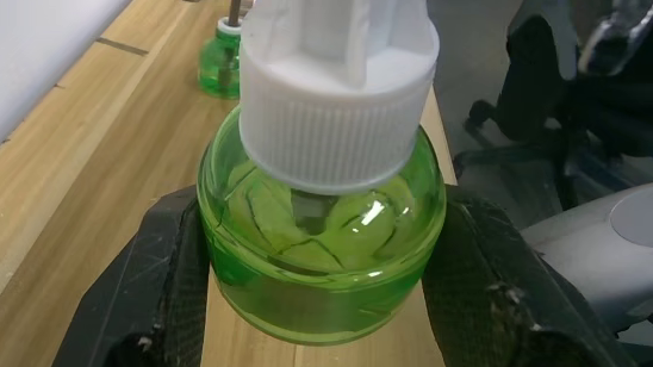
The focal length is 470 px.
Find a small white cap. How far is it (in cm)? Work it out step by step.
Pixel: (339, 49)
Edge pixels: (243, 33), (435, 33)
Size in the image = 435 - 243 = 192 px
Actual size ≈ 2.4 cm
Distance = focal length × actual size / size in the image = 470 × 2.4 / 192 = 5.9 cm
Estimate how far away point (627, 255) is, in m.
0.318
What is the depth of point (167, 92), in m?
0.359
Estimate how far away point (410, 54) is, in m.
0.058
